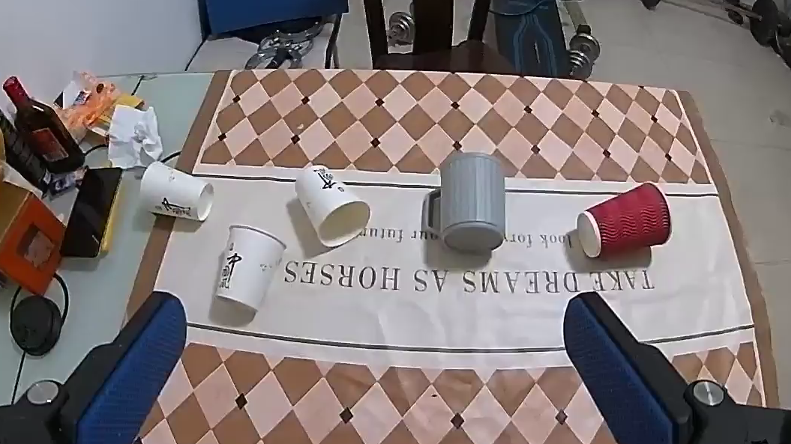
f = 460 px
Q: After a 180-degree roll of the camera about its lens axis, is the red cup @ x=628, y=222 pictured to the left or right of the ribbed grey plastic mug?
A: left
Q: Held up as a printed transparency and seen from its reverse side, which side of the red cup @ x=628, y=222 would the ribbed grey plastic mug be on, right or left?
A: right
